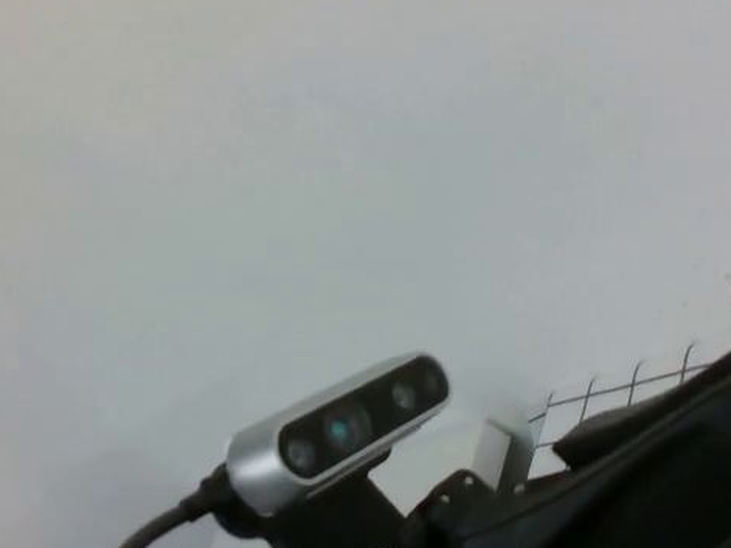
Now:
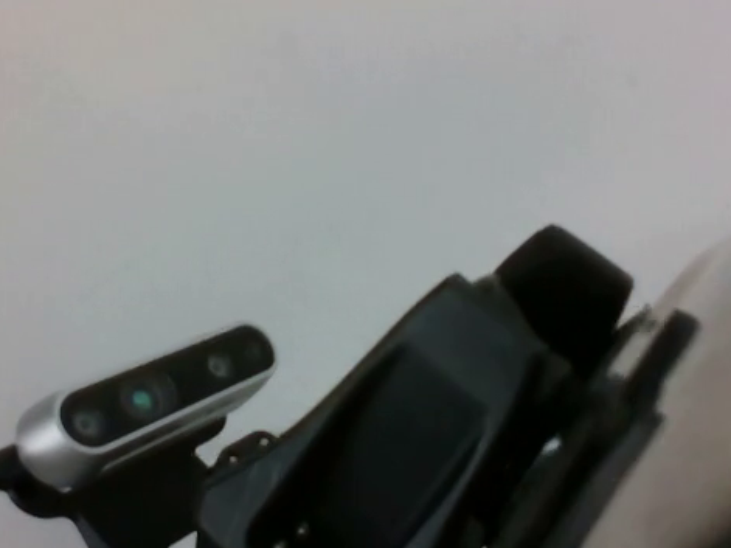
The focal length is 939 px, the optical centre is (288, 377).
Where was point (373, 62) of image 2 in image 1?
[356, 101]
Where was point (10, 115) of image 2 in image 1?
[28, 187]
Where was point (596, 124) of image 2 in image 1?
[564, 134]
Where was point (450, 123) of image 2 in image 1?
[432, 149]
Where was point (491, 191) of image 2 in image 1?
[476, 209]
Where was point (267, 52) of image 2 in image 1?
[260, 102]
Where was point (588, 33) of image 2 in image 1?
[546, 51]
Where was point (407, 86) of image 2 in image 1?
[389, 119]
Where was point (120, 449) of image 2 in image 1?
moved
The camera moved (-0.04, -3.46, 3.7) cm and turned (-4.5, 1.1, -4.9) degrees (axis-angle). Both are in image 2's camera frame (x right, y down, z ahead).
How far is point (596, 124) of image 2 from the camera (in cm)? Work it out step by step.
Same point in image 1: (564, 134)
Lens distortion: small
Without the rotation = (564, 134) rotated by (4.5, -1.1, 4.9) degrees = (574, 80)
Parallax in y = 80 − 124 = -44 px
Pixels from centre = 80 − 377 = -297 px
Depth = (focal length × move down − pixels from centre × move ahead) ÷ parallax = (939 × (-3.46) − (-297) × 3.7) ÷ (-44) = (-3248.94 − (-1098.9)) ÷ (-44) = -2150.04 ÷ (-44) = 48.9 cm
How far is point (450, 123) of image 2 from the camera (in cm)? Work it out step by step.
Same point in image 1: (432, 149)
Lens distortion: small
Without the rotation = (432, 149) rotated by (4.5, -1.1, 4.9) degrees = (439, 83)
Parallax in y = 83 − 123 = -40 px
Pixels from centre = 83 − 377 = -294 px
Depth = (focal length × move down − pixels from centre × move ahead) ÷ parallax = (939 × (-3.46) − (-294) × 3.7) ÷ (-40) = (-3248.94 − (-1087.8)) ÷ (-40) = -2161.14 ÷ (-40) = 54.0 cm
